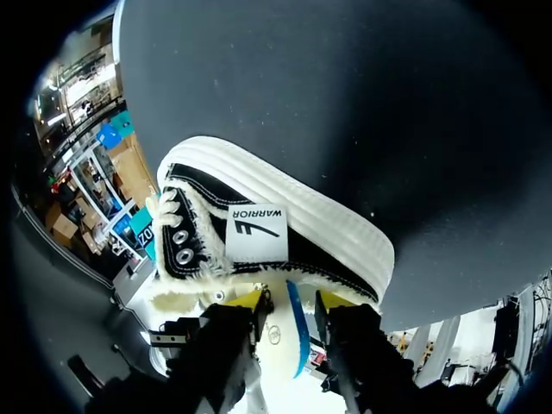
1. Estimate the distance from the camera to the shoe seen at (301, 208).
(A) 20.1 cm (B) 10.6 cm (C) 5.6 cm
B
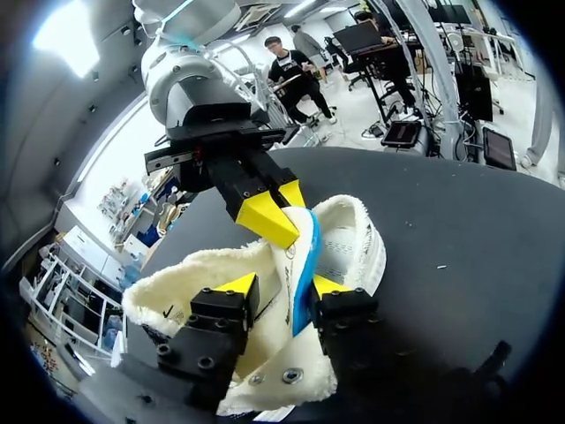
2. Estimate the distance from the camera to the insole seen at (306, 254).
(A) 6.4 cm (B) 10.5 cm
B
